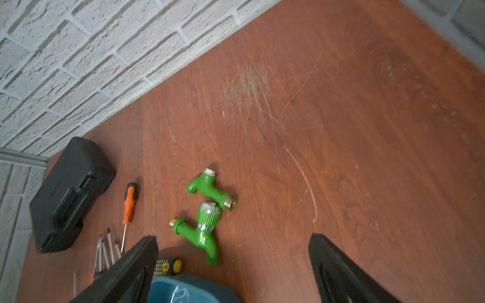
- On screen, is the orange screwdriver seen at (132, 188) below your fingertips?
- nope
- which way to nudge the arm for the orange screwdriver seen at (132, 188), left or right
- left
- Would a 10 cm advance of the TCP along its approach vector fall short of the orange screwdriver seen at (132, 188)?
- yep
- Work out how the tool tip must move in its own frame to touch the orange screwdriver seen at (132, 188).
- 24.6 cm left; 16.4 cm down; 25.2 cm forward
